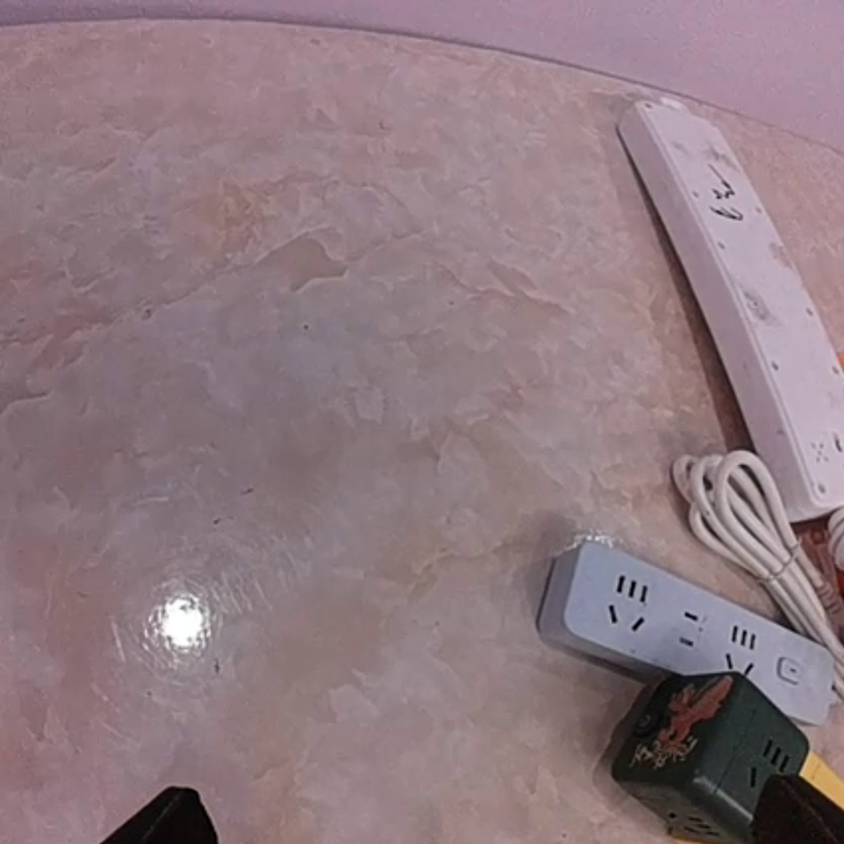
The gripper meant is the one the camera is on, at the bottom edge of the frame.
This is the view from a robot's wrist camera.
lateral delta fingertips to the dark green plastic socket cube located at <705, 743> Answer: Right 0.088 metres
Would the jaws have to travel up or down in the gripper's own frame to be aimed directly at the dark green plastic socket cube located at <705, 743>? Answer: Down
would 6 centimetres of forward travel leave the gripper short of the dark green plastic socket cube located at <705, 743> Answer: Yes
